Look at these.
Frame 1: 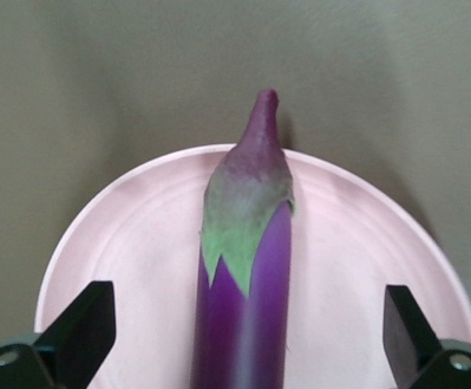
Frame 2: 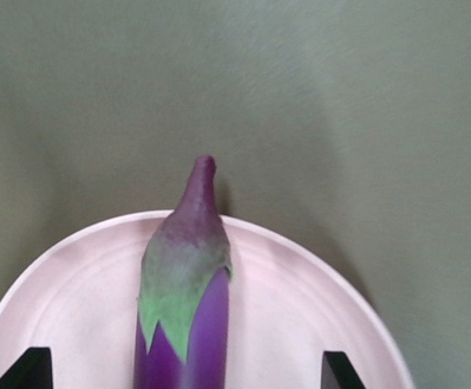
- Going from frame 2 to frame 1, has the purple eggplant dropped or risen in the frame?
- Risen.
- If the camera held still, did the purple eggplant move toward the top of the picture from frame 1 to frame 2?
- No.
